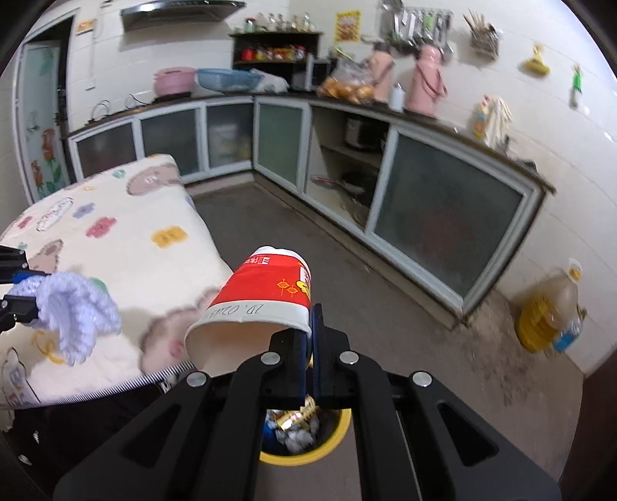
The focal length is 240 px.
The scene depth at the surface at (x=221, y=332) is 12.5 cm.
The yellow-rimmed trash bin at pixel (x=309, y=453) has a depth from the camera of 33.6 cm.
The depth of the surface at (x=253, y=229) is 134.9 cm.
The distance between the lens and the surface at (x=390, y=239) is 105.2 cm.
The surface at (x=475, y=91) sits 80.6 cm from the camera.
Measured from the camera, the closer of the surface at (x=442, y=374) and the surface at (x=250, y=177) is the surface at (x=442, y=374).
In the real scene, the yellow-rimmed trash bin at pixel (x=309, y=453) and the surface at (x=475, y=91) are separated by 160.3 cm, point to point.
The z-distance from the camera to the surface at (x=161, y=306) is 27.9 cm.
